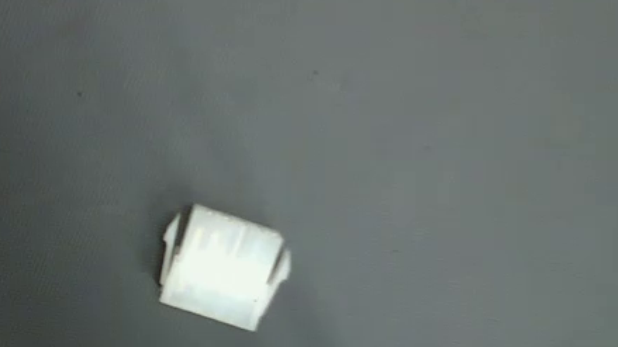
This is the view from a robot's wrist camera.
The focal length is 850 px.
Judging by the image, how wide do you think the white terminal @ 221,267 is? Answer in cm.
Maybe 3.0 centimeters.

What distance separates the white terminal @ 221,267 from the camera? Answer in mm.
Roughly 203 millimeters from the viewpoint.

